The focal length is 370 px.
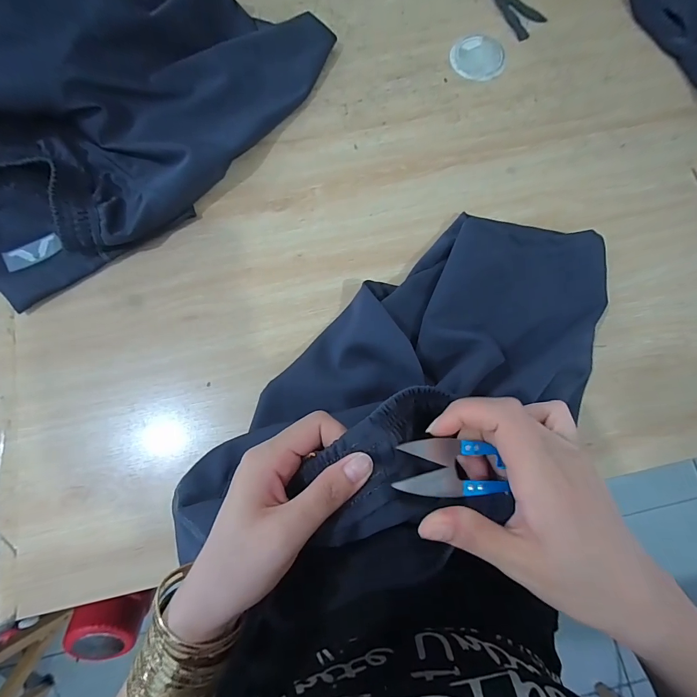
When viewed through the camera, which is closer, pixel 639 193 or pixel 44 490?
pixel 44 490

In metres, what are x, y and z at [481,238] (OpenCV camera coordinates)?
(0.137, -0.113, 0.377)

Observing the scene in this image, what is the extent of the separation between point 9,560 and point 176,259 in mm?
325

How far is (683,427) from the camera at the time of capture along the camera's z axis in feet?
1.17

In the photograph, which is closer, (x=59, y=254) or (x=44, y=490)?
(x=44, y=490)

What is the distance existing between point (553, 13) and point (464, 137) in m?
0.21

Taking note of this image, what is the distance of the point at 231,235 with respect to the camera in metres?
0.41

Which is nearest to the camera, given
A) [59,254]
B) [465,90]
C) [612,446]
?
[612,446]

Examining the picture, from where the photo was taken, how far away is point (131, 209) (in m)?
0.39

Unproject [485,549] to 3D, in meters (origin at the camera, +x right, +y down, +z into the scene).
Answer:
(0.064, 0.094, 0.172)

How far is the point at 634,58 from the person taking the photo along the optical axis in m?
0.44

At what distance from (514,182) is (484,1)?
0.846 feet

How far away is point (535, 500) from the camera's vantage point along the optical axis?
0.555 ft

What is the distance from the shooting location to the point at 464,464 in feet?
0.69

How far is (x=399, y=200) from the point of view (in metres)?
0.41

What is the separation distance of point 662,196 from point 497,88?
0.735 feet

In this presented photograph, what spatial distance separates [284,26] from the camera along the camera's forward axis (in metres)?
0.42

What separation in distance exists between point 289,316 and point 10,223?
318 mm

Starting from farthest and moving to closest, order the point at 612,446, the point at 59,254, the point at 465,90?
the point at 465,90 > the point at 59,254 > the point at 612,446

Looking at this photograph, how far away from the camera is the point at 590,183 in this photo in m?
0.41

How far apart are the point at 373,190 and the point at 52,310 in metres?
0.37

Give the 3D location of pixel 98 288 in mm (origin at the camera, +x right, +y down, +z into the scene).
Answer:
(-265, -63, 388)
